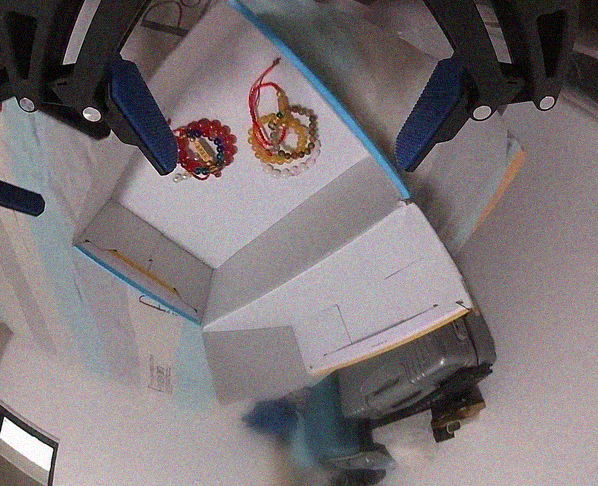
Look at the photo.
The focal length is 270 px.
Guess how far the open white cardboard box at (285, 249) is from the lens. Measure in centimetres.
33.8 centimetres

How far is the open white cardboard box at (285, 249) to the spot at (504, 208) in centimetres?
75.5 centimetres

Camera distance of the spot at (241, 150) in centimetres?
31.8 centimetres

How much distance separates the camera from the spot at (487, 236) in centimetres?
71.6 centimetres

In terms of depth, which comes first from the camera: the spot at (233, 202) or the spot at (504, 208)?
The spot at (233, 202)

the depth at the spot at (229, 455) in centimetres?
87.6 centimetres

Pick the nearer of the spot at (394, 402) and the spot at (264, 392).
The spot at (264, 392)

